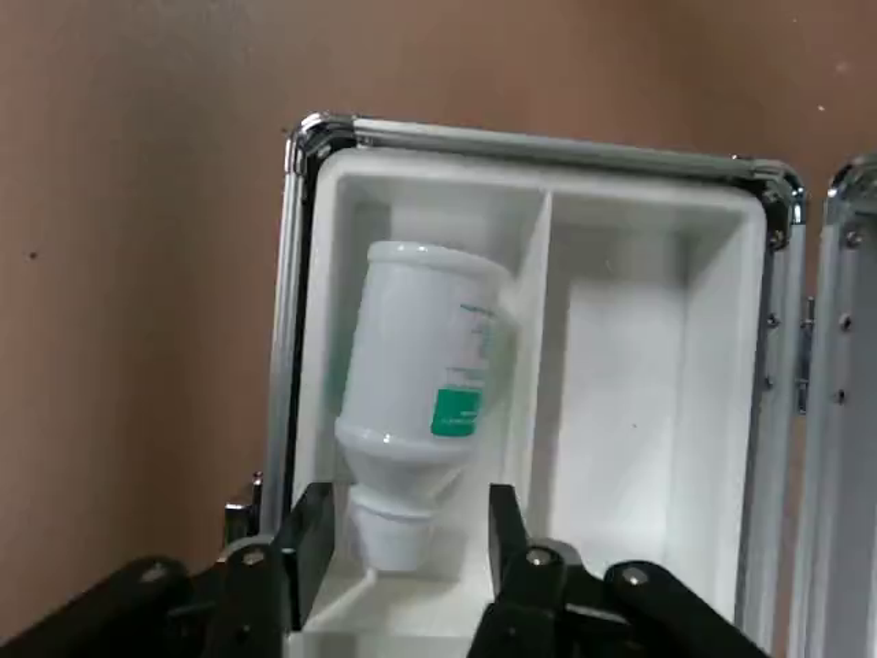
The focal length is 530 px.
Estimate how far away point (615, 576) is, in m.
0.10
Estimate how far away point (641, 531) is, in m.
0.20
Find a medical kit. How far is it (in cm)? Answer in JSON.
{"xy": [658, 343], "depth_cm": 20.1}
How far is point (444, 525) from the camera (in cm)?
19.2
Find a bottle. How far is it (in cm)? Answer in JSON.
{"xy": [418, 398], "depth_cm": 15.5}
